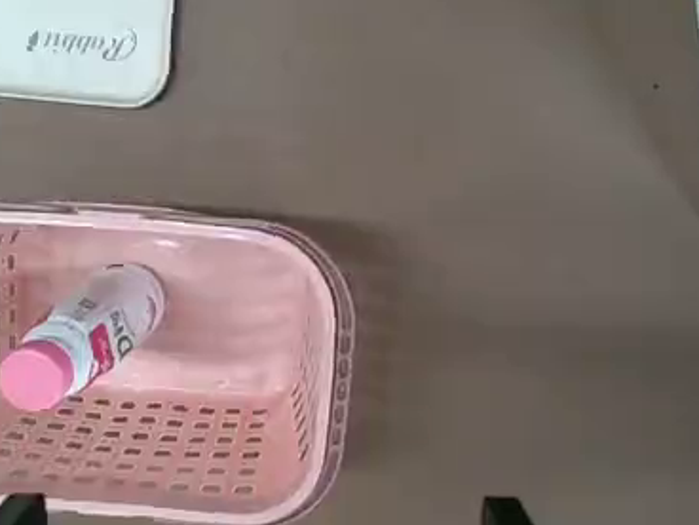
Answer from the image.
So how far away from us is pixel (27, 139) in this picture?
0.587 m
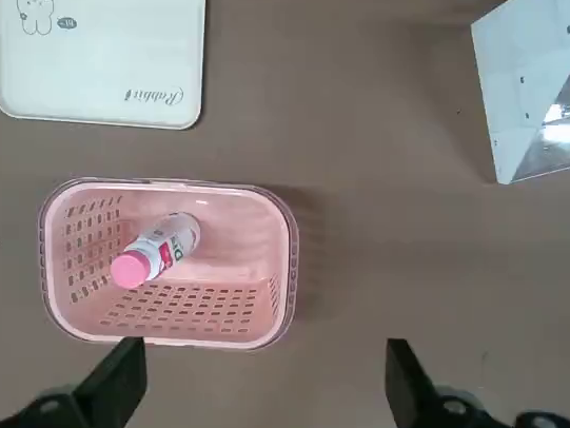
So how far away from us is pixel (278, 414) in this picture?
0.694 m
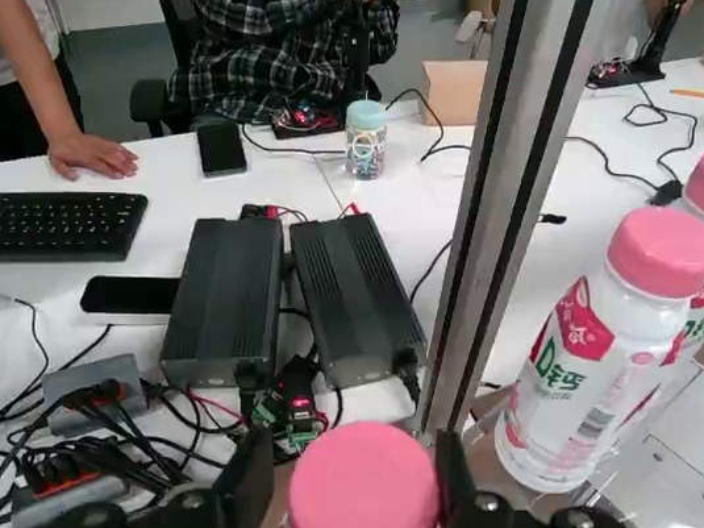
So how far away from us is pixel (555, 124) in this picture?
0.278 m
